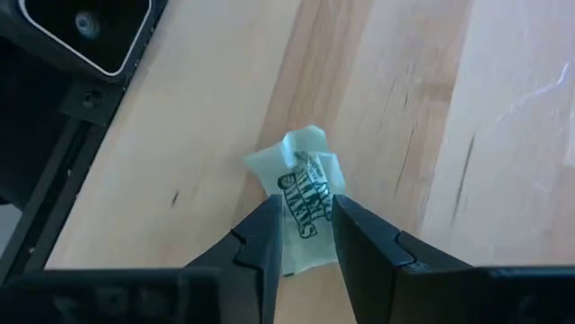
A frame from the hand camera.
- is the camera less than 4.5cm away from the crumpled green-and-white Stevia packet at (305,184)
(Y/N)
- N
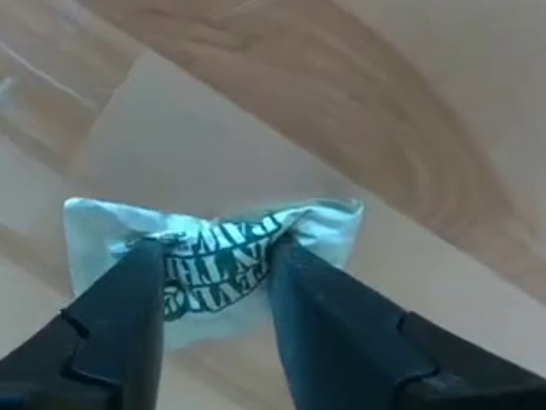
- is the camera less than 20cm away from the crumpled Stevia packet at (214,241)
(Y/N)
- Y
